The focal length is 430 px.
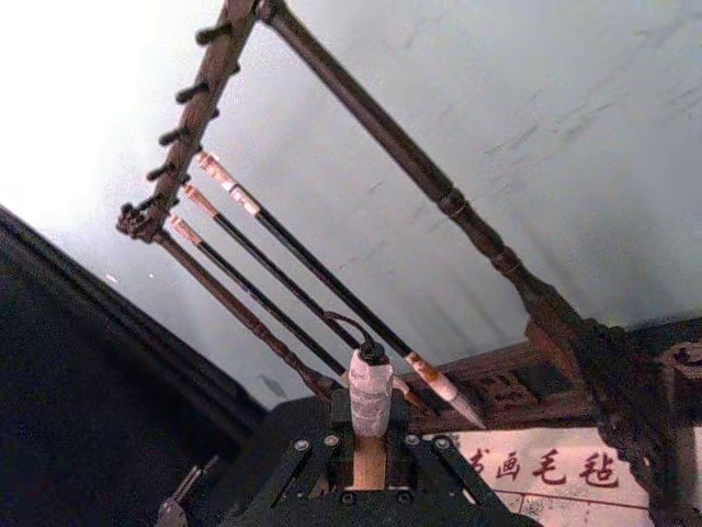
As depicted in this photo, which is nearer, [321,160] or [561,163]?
[561,163]

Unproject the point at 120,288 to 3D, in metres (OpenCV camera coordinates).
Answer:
(-0.499, 0.053, 0.939)

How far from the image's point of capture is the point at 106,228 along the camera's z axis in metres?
0.75

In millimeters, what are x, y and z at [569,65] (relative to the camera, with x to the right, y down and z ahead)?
(125, -112, 242)

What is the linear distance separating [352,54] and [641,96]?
18.0 centimetres

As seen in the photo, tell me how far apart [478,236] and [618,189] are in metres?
0.13

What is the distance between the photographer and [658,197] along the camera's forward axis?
0.874 ft

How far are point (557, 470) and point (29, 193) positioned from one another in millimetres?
948

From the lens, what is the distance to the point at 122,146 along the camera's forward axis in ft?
1.78

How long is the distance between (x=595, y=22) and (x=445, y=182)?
0.12m

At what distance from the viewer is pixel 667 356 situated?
0.960 feet

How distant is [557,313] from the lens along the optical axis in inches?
8.47

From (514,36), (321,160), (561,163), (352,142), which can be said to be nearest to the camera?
(514,36)

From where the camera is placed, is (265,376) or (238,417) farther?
(238,417)

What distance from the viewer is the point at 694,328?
11.69 inches

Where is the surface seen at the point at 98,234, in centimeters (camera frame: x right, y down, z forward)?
(-45.7, -5.4, 78.3)

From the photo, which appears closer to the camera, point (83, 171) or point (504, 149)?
point (504, 149)

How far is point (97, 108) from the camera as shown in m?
0.51

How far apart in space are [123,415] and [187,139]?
2.678 ft

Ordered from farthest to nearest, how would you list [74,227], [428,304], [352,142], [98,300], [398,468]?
[98,300] → [74,227] → [428,304] → [352,142] → [398,468]

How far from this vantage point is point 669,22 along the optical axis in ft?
0.69

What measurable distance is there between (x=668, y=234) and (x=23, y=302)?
1.07m

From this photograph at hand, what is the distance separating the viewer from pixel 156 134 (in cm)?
48.9
